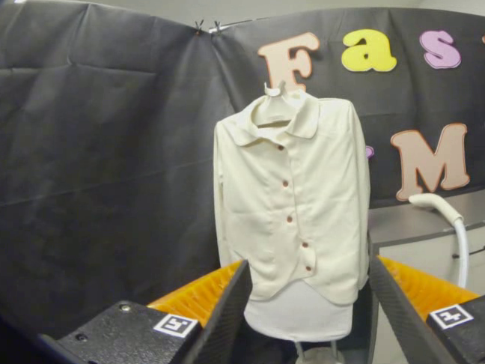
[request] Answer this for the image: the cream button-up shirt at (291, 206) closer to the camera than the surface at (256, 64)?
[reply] Yes.
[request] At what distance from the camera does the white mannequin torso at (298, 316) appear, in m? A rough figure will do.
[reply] About 0.57 m.
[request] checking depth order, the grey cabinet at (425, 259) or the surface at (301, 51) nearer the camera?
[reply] The grey cabinet at (425, 259).
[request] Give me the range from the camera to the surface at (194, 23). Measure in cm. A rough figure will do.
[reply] About 97 cm.
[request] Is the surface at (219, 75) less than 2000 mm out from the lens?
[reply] Yes.
